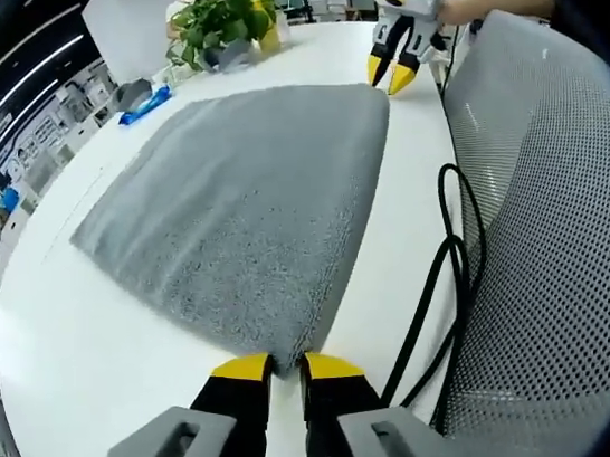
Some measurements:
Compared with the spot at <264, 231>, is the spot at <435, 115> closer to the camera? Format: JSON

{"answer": false}

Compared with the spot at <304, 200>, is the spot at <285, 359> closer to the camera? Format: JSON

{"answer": true}

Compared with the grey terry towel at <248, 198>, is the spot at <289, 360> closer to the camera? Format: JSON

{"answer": true}

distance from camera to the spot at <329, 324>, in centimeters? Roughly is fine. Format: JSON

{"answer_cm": 13}

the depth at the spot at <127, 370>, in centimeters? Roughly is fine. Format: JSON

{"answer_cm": 12}

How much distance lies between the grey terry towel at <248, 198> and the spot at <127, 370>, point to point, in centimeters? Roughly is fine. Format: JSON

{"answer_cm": 18}

